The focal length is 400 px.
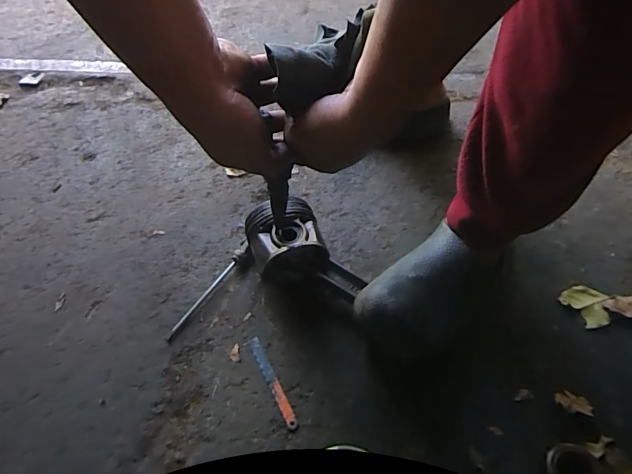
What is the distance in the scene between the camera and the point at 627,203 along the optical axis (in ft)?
1.897

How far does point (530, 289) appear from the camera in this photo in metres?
0.511

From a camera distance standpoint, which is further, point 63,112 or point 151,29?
point 63,112

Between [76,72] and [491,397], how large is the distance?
3.530ft

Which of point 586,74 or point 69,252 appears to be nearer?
point 586,74

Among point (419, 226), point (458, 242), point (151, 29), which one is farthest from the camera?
point (419, 226)

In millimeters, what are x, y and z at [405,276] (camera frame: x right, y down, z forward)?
(101, 44, 447)

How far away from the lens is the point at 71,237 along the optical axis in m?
0.646

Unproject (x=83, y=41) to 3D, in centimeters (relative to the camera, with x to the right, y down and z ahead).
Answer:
(-60.4, -51.0, 106.0)

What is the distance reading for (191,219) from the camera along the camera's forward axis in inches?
25.33

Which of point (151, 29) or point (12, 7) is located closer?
point (151, 29)

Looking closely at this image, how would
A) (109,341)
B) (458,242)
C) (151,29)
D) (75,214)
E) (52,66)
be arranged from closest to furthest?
(151,29), (458,242), (109,341), (75,214), (52,66)

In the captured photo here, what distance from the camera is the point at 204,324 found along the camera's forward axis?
0.530 meters

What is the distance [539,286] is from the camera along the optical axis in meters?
0.514

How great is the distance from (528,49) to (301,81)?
16.8cm

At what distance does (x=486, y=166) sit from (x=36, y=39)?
48.58 inches

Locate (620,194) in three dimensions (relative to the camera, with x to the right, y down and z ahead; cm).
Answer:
(45.4, -6.3, 58.7)

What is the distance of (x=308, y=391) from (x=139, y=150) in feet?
1.808

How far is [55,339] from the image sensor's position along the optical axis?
535 millimetres

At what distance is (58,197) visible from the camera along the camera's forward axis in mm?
703

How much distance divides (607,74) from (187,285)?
20.22 inches

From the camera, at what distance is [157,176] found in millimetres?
716

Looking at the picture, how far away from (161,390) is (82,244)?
0.956 ft
